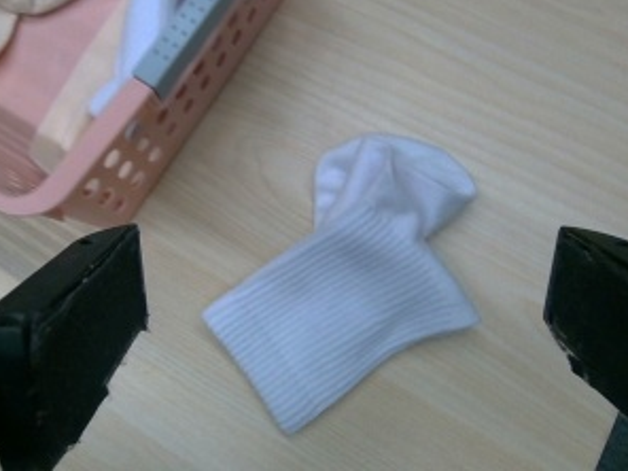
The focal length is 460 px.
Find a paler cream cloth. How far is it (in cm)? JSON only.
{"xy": [357, 293], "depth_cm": 21.9}
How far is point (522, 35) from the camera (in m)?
0.260
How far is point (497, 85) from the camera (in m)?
0.253
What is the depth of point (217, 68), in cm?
23.8
